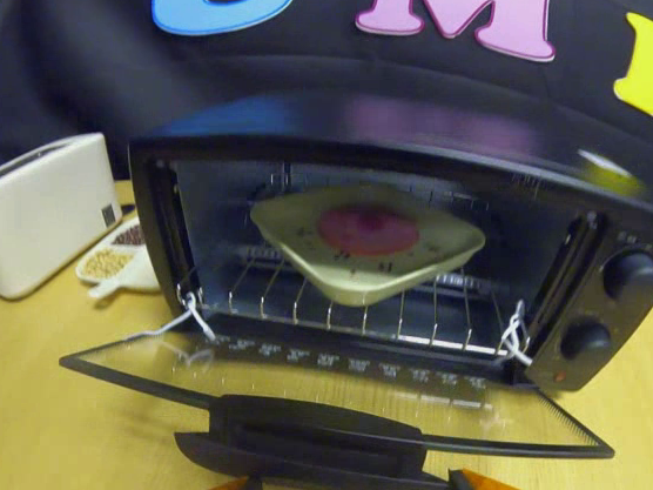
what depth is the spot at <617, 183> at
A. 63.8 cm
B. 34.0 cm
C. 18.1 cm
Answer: C. 18.1 cm
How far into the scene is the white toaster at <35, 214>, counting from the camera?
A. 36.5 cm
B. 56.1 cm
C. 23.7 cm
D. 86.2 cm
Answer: A. 36.5 cm
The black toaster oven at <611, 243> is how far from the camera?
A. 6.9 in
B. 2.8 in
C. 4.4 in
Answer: A. 6.9 in
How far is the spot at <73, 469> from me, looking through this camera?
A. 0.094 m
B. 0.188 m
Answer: B. 0.188 m
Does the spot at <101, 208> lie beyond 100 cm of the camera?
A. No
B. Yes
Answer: A. No
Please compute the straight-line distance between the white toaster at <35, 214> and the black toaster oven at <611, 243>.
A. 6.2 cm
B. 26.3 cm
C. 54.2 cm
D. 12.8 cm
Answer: C. 54.2 cm
